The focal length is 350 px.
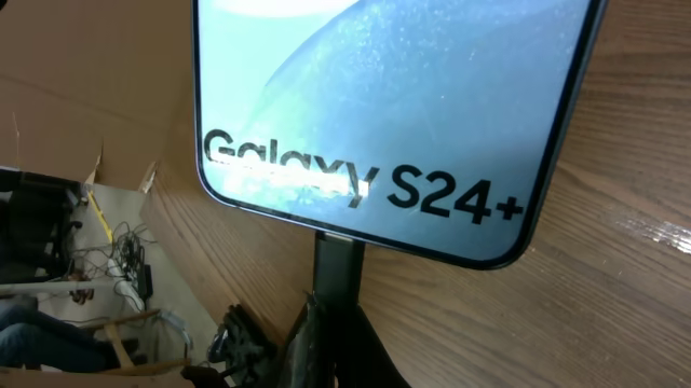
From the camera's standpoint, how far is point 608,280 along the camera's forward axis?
286 millimetres

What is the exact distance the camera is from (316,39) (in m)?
0.06

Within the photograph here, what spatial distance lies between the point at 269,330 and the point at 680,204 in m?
0.46

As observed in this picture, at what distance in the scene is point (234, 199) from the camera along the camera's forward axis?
78 mm

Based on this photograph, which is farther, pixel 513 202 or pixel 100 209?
pixel 100 209

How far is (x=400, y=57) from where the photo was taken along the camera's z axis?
0.06 m

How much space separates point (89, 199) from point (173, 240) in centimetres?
263.4

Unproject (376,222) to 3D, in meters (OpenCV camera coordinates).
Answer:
(0.007, 0.006, 0.070)

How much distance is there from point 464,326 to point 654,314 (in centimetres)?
14.7

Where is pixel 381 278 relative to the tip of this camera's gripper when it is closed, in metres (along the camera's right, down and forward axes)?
(0.046, 0.064, 0.309)

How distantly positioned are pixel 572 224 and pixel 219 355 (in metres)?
0.46

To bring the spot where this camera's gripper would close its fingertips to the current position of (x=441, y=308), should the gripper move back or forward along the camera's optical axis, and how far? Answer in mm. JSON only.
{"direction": "forward", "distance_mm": 264}

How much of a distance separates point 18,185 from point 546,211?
11.564 feet

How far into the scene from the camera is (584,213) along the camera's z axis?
0.30 meters

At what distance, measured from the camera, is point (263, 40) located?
0.07 meters

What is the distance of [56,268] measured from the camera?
2760 millimetres

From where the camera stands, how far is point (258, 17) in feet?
0.22

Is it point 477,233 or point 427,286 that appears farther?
point 427,286

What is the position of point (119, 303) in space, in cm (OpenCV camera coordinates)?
(-138.3, 68.7, 215.4)

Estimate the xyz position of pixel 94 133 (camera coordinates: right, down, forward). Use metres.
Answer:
(-0.436, -0.105, 0.610)

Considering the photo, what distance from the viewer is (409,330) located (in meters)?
0.37

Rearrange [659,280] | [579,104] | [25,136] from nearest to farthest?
[659,280], [579,104], [25,136]

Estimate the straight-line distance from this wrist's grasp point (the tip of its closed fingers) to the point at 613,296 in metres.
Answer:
0.29

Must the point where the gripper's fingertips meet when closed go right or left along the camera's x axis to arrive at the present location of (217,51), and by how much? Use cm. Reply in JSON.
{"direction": "left", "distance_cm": 2.5}

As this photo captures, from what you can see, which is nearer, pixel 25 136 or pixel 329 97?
pixel 329 97

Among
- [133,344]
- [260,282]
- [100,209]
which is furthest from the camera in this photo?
[100,209]

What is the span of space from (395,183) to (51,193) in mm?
3671
